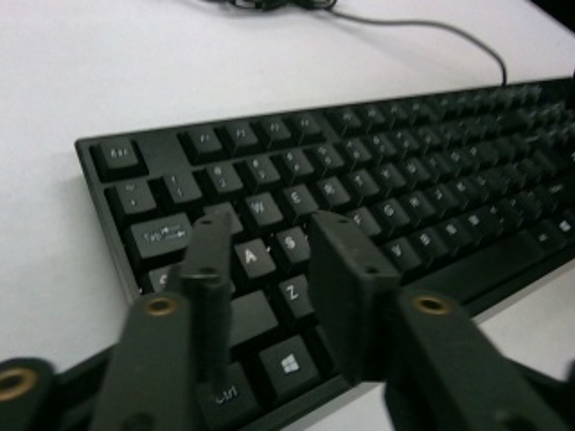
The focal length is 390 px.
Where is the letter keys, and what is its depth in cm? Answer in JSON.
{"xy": [254, 257], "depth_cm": 14.7}
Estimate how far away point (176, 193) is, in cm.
15.3
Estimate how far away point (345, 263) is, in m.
0.08
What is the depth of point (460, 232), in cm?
18.6
